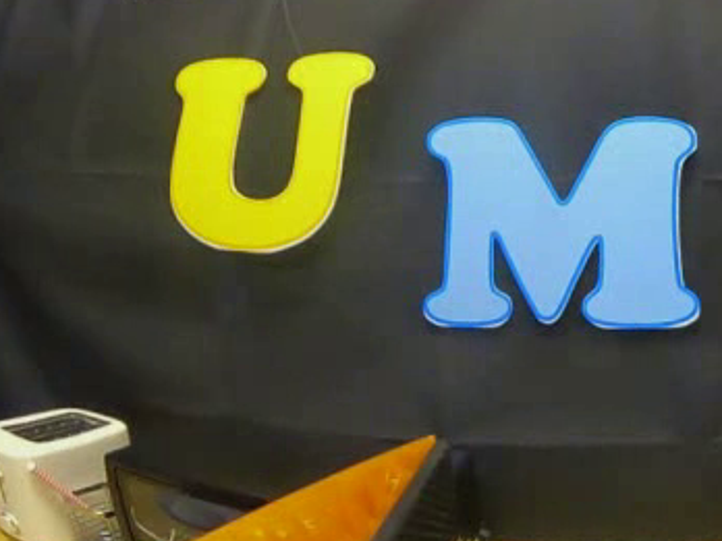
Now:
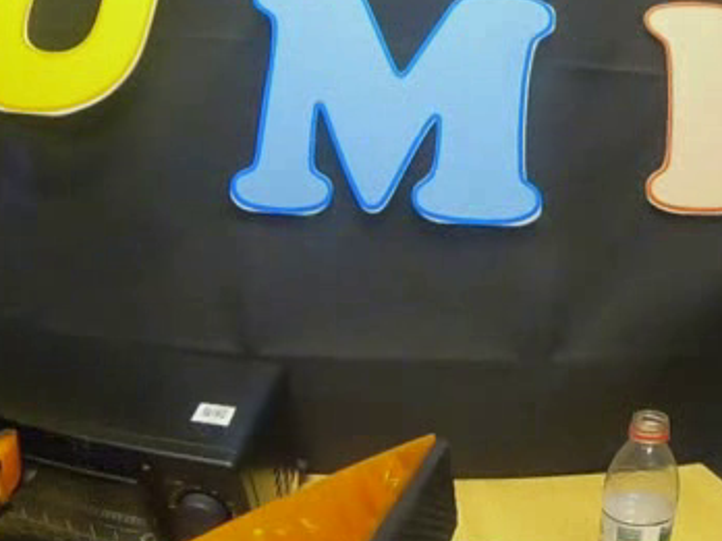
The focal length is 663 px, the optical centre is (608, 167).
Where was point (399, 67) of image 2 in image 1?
[561, 196]
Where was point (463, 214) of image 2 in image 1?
[629, 320]
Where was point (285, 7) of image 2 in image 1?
[455, 151]
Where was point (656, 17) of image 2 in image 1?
out of view
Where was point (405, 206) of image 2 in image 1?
[577, 316]
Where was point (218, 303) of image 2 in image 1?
[418, 399]
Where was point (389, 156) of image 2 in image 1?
[559, 274]
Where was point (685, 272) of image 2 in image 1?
out of view
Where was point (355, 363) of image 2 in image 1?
[538, 448]
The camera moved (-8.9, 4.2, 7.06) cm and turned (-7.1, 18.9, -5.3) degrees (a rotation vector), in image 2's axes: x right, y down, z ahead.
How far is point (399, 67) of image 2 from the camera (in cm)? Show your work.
Match in image 1: (561, 196)
Lens distortion: too large to triangulate
Depth ≈ 65.0 cm
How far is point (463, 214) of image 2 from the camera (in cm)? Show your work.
Match in image 1: (629, 320)
Lens distortion: too large to triangulate
Depth ≈ 66.1 cm
